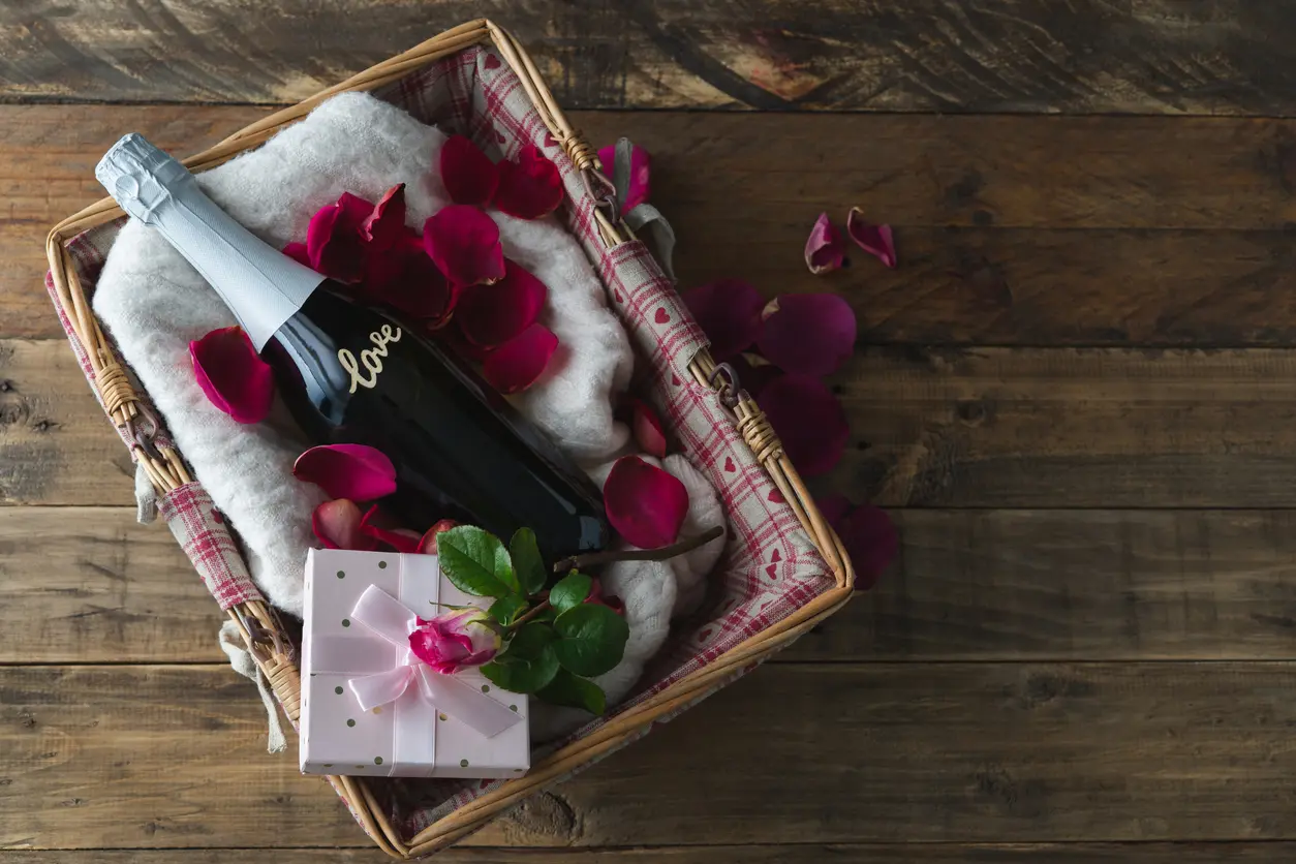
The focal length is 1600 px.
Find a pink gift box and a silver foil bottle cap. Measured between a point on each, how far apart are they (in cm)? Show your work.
Pink gift box: pixel (372, 655), depth ≈ 73.8 cm
Silver foil bottle cap: pixel (141, 175), depth ≈ 77.2 cm
Offset across the image ≈ 25.5 cm
Depth offset = 77.2 − 73.8 = 3.4 cm
Distance = √(offset across the image² + depth offset²) = √(25.5² + 3.4²) = 25.7 cm
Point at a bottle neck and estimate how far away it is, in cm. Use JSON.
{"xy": [209, 240], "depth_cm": 78.6}
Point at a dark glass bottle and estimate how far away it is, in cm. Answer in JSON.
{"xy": [368, 372], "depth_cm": 79.8}
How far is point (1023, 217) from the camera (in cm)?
99.7
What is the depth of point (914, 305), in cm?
97.5
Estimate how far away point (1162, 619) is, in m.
0.961
